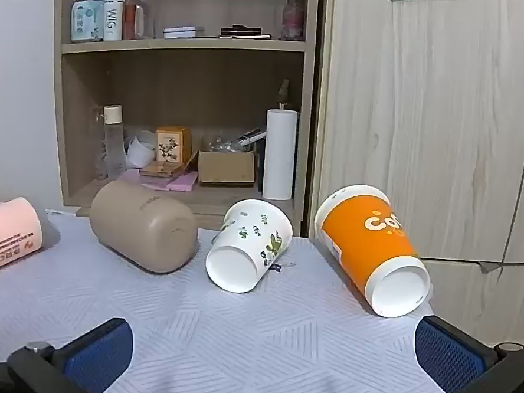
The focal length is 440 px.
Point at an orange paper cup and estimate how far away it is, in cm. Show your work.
Position in the image: (354, 221)
Endpoints: (346, 272), (402, 229)
Apparent size = sqrt((402 - 346)**2 + (272 - 229)**2) = 71 px
Physical size ~ 6.8 cm
Depth = focal length * physical size / apparent size = 440 * 6.8 / 71 = 42.1 cm
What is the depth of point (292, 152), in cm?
84.4
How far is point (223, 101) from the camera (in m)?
1.02
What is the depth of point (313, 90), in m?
0.75
